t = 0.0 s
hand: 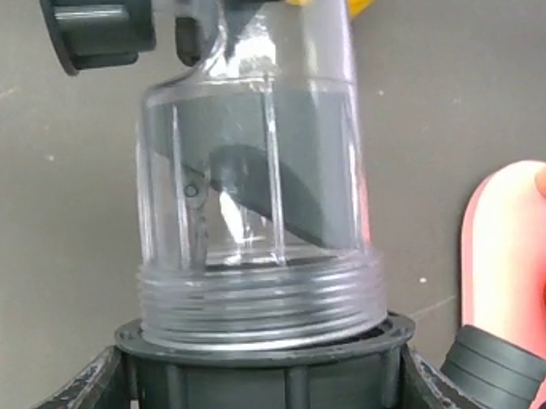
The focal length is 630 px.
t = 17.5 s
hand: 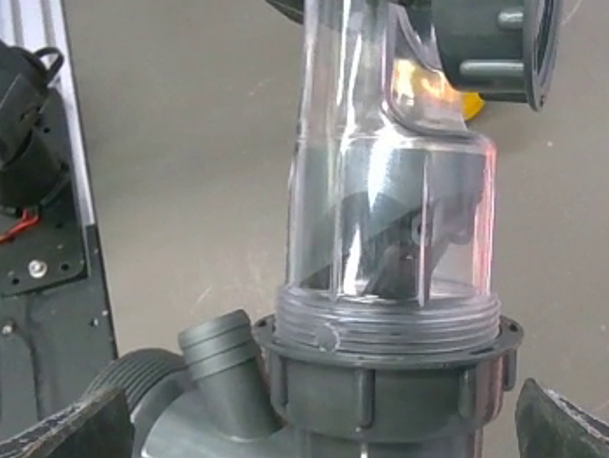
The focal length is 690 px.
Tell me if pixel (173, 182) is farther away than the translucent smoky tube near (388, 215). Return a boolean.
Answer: True
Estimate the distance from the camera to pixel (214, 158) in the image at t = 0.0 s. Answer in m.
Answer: 0.123
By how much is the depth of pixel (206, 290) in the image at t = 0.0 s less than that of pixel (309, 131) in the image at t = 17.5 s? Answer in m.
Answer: 0.039
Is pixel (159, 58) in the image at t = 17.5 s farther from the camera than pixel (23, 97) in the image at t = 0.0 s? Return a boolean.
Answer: True
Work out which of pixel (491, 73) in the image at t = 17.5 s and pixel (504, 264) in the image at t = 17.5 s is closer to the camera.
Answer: pixel (491, 73) in the image at t = 17.5 s
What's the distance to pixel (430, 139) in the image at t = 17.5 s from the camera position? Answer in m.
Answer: 0.151
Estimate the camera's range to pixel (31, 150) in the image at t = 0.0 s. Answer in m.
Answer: 0.425
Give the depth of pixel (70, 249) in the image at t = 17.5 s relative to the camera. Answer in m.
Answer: 0.557
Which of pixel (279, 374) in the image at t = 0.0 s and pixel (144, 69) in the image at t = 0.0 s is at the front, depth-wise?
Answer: pixel (279, 374) in the image at t = 0.0 s
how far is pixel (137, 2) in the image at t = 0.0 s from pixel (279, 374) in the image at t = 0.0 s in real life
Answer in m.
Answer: 0.076
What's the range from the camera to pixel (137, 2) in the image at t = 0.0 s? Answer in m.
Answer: 0.124
